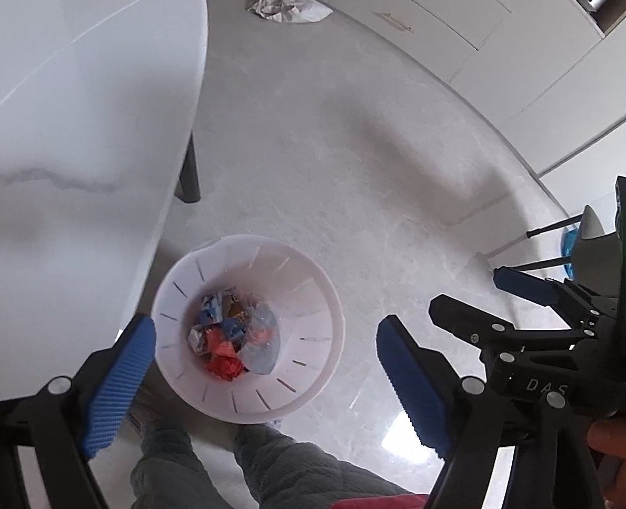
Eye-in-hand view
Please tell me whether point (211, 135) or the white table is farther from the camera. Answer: point (211, 135)
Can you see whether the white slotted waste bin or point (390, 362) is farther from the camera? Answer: the white slotted waste bin
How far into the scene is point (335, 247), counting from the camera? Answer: 1.036 metres
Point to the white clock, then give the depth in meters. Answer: not in this picture
